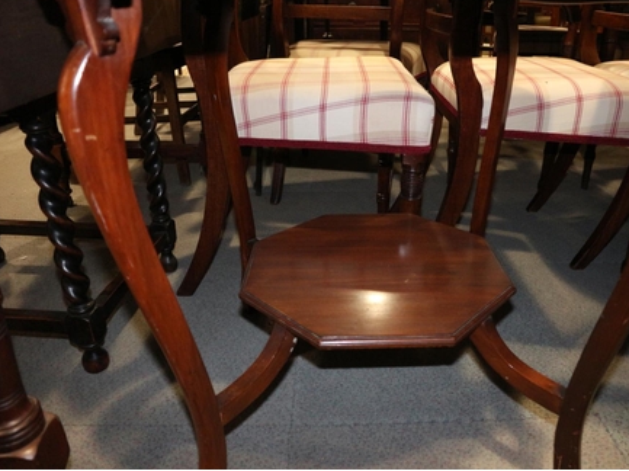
Roughly how long would you say the turned chair leg @ column 66, row 246 is? Answer in m. Answer: approximately 0.45m
For this image, determine the depth of the turned chair leg @ column 66, row 246. Answer in m. Answer: approximately 1.32m
checking depth order, the curved wooden support @ column 115, row 188 or the plaid seat cushion @ column 568, row 101 nearer the camera? Answer: the curved wooden support
Please estimate how far the turned chair leg @ column 66, row 246 lies from the plaid seat cushion @ column 568, row 101. Answer in m. Answer: approximately 0.94m
